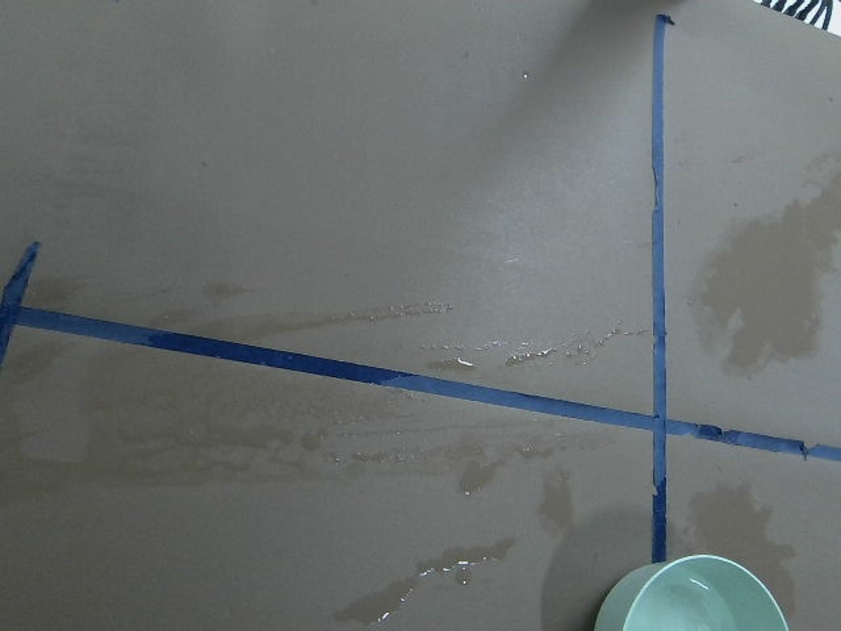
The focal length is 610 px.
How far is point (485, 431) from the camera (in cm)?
37.7
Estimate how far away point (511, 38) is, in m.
0.46
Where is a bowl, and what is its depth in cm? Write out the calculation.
Location: (702, 592)
Opposite edges: (610, 592), (769, 592)
Apparent span = 769 - 610 = 159 px
True span ≈ 9.4 cm
Depth = focal length · true span / apparent span = 610 · 9.4 / 159 = 36.1 cm
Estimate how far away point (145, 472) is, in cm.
31.6
